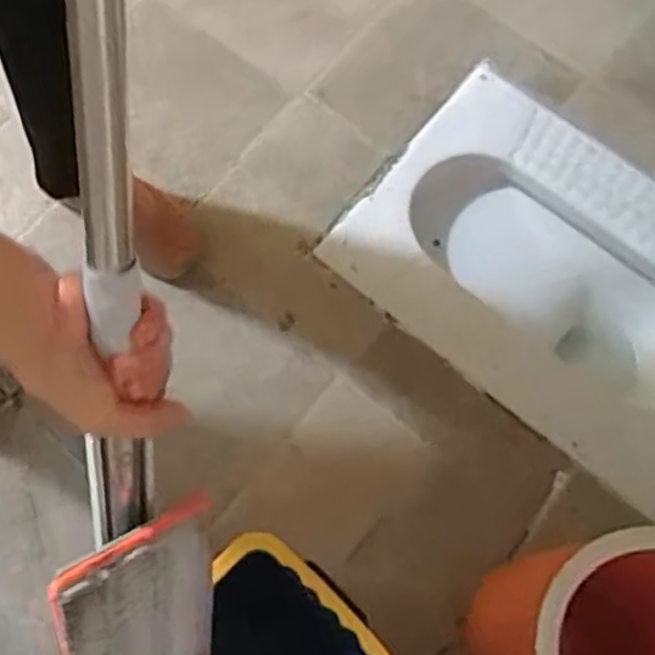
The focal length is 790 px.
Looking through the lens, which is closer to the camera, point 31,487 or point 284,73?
point 31,487

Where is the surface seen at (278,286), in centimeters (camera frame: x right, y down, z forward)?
(-7.0, -5.5, 103.2)

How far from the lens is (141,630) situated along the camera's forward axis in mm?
562

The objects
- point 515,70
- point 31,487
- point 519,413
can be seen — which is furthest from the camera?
point 515,70

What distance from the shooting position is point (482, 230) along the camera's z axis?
122.2cm

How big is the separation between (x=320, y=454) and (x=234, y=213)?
0.333 metres

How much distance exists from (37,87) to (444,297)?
0.606 metres

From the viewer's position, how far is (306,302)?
1033mm

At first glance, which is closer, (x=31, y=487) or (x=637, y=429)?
(x=31, y=487)

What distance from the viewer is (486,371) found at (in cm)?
103.7

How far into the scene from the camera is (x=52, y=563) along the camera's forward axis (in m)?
0.896

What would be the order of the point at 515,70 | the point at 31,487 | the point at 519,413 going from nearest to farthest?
the point at 31,487 < the point at 519,413 < the point at 515,70

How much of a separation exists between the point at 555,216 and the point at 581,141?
10.3 cm

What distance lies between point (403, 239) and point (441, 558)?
0.406 meters

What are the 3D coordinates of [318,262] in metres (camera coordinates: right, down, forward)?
(-0.019, -0.087, 1.045)

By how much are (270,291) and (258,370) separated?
4.21 inches

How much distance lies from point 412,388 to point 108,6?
0.754m

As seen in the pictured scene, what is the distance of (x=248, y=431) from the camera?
0.964 meters

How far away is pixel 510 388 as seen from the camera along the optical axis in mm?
1036

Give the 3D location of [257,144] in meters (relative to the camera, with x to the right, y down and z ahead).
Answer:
(-0.101, -0.253, 1.071)

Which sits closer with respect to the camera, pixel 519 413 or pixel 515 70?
pixel 519 413

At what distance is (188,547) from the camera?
0.532 m

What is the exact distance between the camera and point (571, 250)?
3.896 ft
